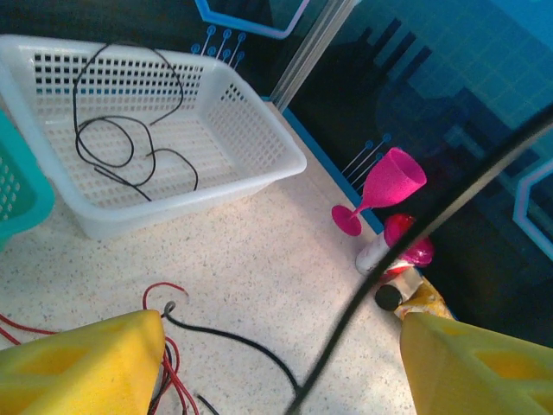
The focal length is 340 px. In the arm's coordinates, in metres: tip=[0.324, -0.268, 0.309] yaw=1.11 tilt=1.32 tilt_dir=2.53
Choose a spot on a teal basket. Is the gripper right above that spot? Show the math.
Teal basket: pixel (26, 190)
Where the gripper would land: below the picture
Error right in the picture ≈ -0.138 m
Error up in the picture ≈ 0.166 m
Picture right, in the arm's axes = (cos(yaw), sin(yaw)) = (cos(1.11), sin(1.11)) = (0.445, 0.896)
Picture up, in the arm's axes = (-sin(yaw), cos(yaw)) = (-0.896, 0.445)
Move = error right × picture right + error up × picture up = -0.138 × (0.445, 0.896) + 0.166 × (-0.896, 0.445) = (-0.210, -0.050) m
Goal = tip + move = (0.324, -0.268) + (-0.210, -0.050) = (0.114, -0.318) m
Length of the move = √((-0.210)² + (-0.050)²) = 0.216 m
Lined up (within 0.02 m)? 0.216 ≥ 0.02, so no
